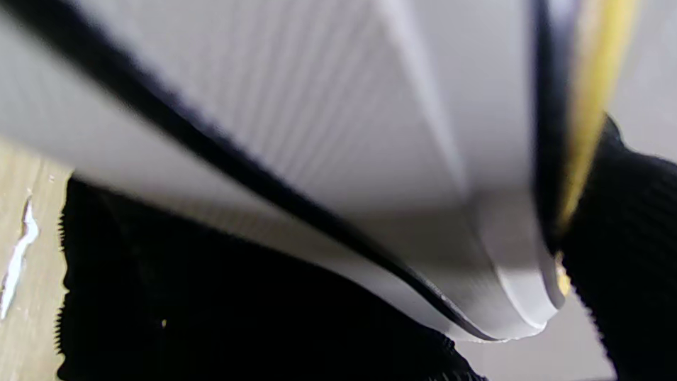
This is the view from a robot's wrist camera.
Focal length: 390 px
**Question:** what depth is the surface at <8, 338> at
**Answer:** 21.9 cm

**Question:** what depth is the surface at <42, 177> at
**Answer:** 23.0 cm

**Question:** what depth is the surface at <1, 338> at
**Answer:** 21.5 cm

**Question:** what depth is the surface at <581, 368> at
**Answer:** 47.3 cm

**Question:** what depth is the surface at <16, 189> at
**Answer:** 21.4 cm

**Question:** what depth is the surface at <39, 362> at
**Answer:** 24.3 cm

